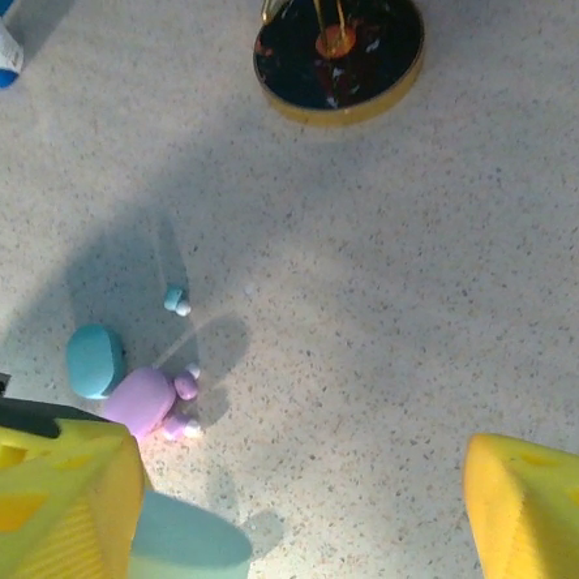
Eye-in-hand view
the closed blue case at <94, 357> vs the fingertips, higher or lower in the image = higher
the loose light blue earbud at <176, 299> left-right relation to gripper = left
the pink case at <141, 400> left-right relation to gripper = left
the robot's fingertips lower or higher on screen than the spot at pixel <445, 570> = higher
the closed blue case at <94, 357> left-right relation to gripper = left
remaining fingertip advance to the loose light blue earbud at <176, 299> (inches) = 12
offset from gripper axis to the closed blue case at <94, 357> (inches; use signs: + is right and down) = -6, 7
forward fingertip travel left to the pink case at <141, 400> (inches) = 9
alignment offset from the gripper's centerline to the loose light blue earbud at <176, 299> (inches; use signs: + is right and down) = -4, 5
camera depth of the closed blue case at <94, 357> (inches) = 16
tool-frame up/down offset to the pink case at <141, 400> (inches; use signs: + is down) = 7
